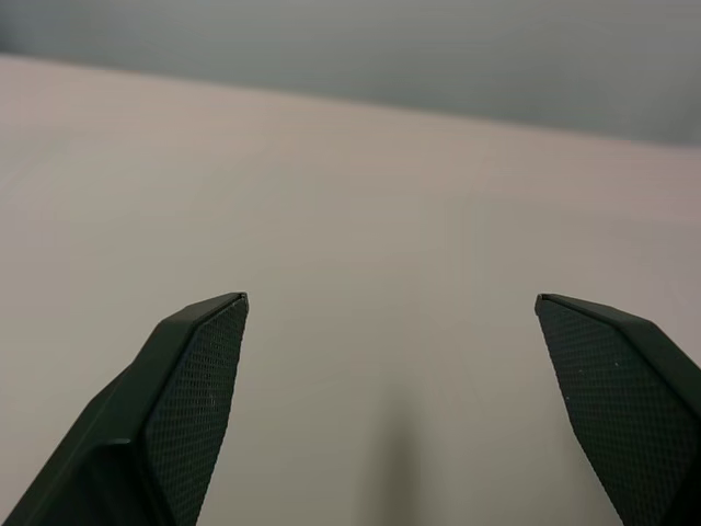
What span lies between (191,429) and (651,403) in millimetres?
70

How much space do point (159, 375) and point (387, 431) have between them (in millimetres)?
117

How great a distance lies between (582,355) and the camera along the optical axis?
82mm

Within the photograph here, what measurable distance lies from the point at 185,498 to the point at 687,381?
0.250 feet

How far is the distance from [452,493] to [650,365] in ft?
0.332

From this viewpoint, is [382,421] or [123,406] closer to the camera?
[123,406]

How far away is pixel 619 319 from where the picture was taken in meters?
0.075

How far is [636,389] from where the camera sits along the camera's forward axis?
0.067 meters

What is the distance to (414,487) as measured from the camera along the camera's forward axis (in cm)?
14.7

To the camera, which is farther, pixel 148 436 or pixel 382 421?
pixel 382 421

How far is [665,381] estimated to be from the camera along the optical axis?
0.062 m

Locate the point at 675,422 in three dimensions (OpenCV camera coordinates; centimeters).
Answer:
(4.6, 2.2, 5.9)

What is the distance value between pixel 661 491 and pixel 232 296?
8.2 centimetres

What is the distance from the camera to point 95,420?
0.058 metres

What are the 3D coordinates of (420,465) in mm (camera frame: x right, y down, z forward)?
(27, 72, 152)

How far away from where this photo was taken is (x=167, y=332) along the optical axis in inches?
2.83

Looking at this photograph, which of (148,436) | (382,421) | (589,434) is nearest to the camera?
(148,436)

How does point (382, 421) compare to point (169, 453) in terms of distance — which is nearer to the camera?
point (169, 453)

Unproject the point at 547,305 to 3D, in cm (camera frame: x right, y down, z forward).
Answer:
(4.5, 1.0, 9.6)

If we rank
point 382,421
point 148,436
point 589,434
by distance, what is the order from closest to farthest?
point 148,436
point 589,434
point 382,421

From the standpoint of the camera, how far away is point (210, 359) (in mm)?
78

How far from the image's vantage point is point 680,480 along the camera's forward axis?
6.0 centimetres

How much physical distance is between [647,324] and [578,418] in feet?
0.073
